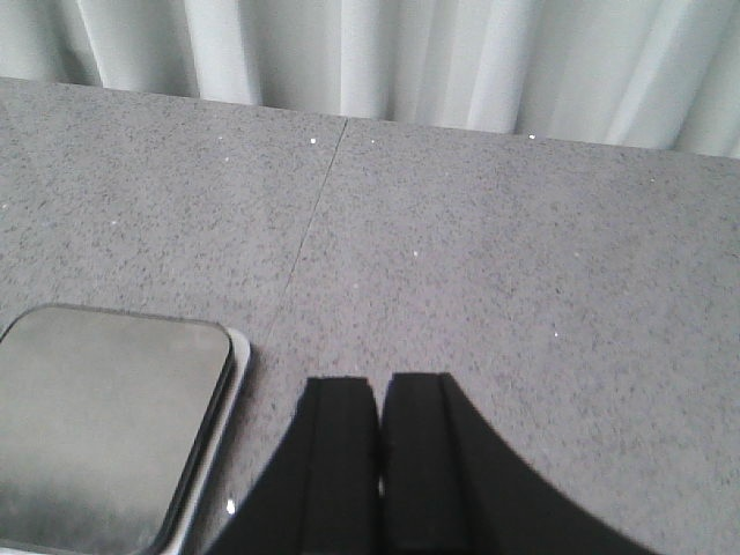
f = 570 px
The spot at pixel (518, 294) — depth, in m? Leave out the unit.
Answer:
0.424
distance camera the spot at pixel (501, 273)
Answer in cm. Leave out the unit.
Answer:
43.9
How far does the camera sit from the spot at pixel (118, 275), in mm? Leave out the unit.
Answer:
425
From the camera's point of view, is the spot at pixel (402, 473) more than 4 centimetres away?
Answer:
yes
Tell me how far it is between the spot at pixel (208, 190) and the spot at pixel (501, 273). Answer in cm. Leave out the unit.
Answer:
25.9
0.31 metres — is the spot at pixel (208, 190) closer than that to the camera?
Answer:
no
